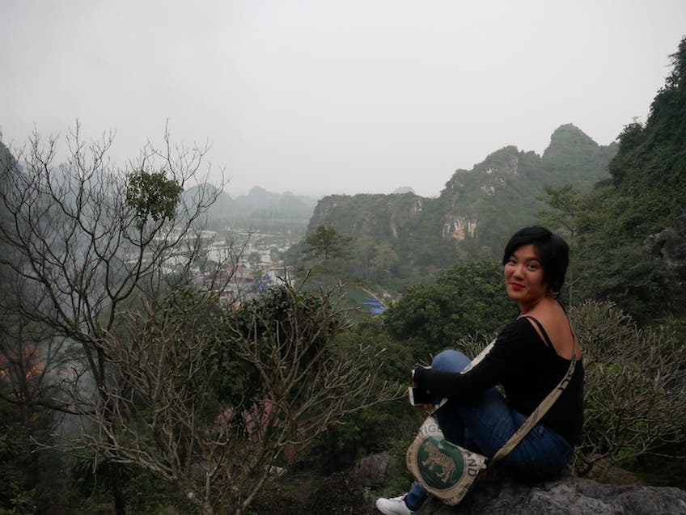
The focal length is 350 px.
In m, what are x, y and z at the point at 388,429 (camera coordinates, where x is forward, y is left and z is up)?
(8.02, -1.05, -3.95)

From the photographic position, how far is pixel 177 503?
19.3 feet

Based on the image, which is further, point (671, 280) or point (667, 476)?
point (671, 280)

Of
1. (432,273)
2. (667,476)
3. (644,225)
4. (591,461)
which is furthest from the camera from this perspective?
(432,273)

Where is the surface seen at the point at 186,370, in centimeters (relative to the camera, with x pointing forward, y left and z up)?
(380, 170, -123)

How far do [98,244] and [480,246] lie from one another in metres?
44.8

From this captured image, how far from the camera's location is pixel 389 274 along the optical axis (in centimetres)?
4422

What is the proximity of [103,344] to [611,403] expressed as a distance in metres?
4.88

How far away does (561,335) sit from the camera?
4.25ft

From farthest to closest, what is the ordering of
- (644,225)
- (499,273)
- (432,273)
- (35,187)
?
(432,273)
(499,273)
(644,225)
(35,187)

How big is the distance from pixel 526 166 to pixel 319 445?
64693mm

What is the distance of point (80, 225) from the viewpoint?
468cm

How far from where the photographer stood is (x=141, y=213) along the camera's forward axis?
4.88m

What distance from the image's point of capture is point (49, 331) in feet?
31.8

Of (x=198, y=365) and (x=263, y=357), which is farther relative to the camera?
(x=263, y=357)

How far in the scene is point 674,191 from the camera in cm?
1415

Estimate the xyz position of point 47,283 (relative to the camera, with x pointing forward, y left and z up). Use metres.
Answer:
(4.45, 3.75, -0.33)

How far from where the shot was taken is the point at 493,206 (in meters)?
51.3

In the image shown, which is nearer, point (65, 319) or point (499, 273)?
point (65, 319)

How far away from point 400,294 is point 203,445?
3702 centimetres

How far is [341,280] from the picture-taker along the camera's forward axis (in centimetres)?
326

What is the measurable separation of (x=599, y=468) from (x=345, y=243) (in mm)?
13321

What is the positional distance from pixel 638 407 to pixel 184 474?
3607mm
